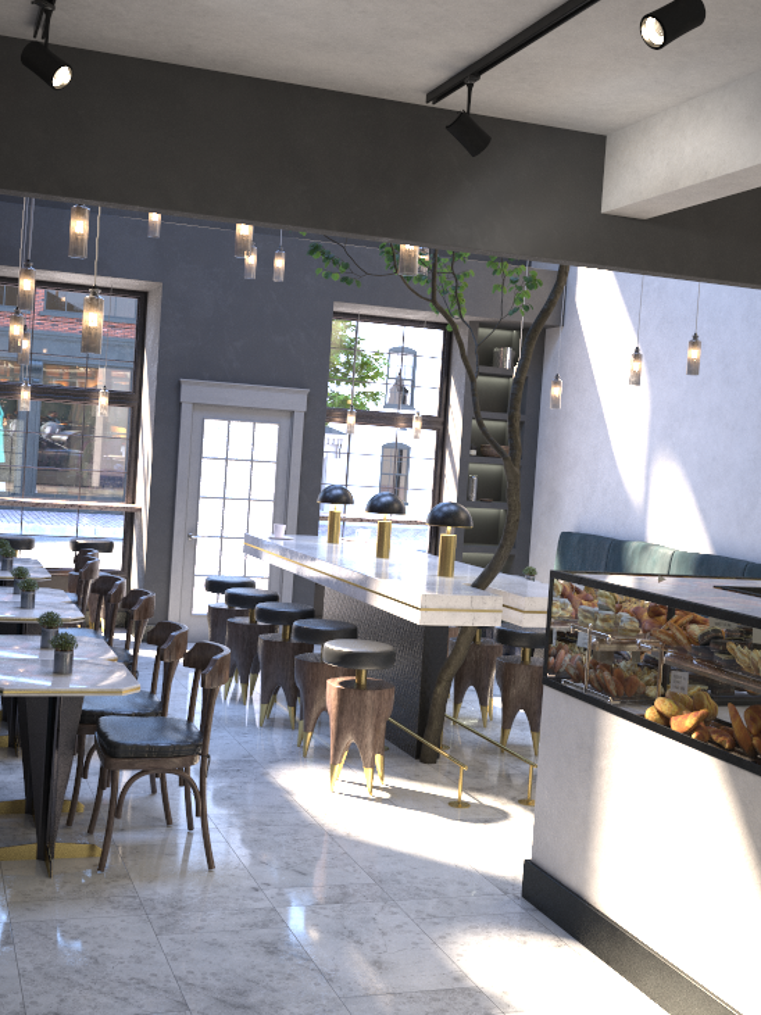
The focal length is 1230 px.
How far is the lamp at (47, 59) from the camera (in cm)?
363.6
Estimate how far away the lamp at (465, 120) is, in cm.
407.6
